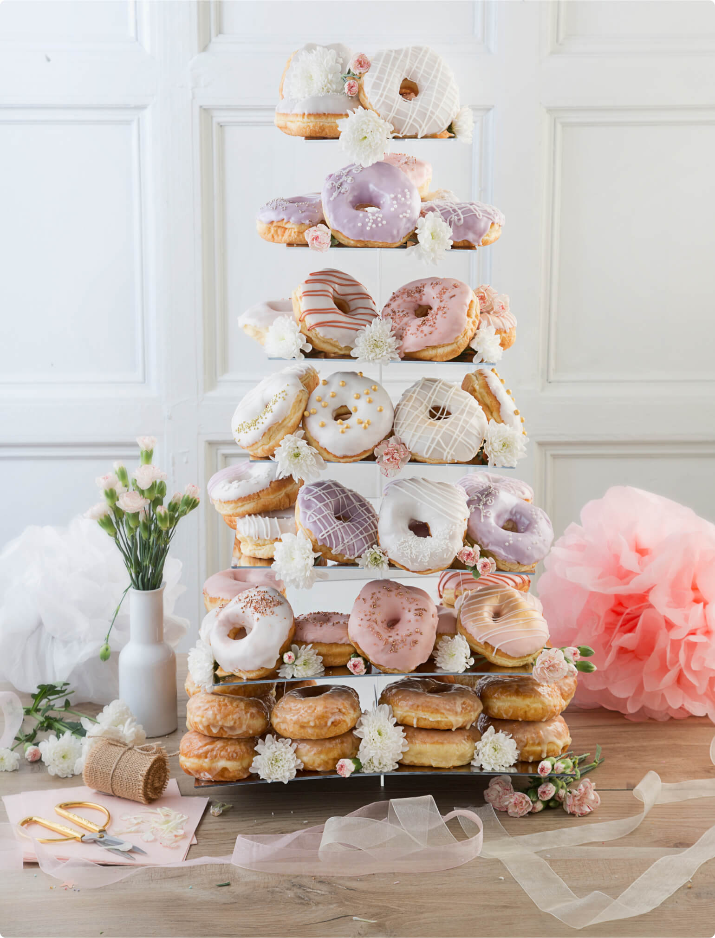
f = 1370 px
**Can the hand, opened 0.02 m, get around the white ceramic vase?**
No.

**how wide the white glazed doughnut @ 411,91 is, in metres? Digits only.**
0.09

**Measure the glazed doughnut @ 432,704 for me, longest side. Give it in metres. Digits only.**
0.09

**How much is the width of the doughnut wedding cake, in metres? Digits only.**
0.29

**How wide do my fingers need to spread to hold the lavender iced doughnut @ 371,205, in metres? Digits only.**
0.09

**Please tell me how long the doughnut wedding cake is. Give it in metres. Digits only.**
0.65

